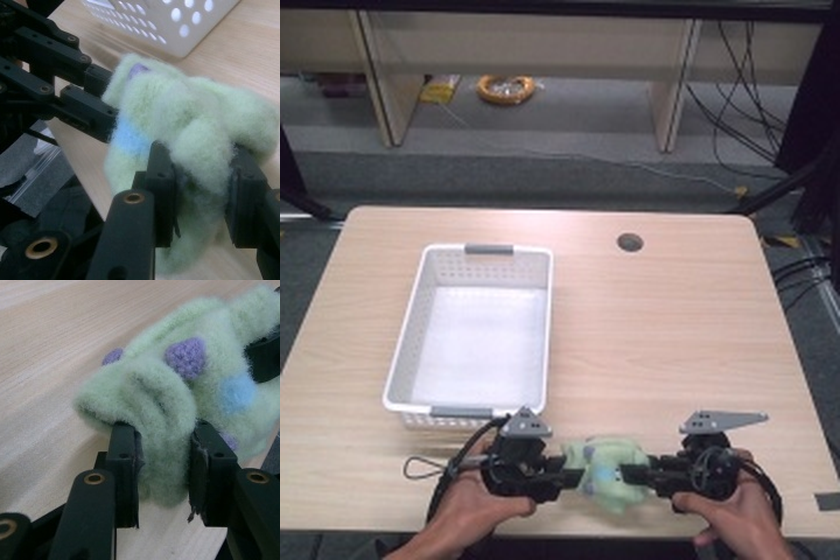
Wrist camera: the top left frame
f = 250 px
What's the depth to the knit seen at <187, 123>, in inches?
Approximately 3.3 in.
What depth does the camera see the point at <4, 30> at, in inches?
Approximately 6.6 in.
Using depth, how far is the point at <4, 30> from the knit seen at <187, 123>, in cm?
Approximately 14.5 cm.
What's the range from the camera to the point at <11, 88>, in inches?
Approximately 5.6 in.
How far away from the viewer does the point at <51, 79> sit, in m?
Approximately 0.193 m.
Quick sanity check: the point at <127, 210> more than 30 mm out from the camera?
Yes.
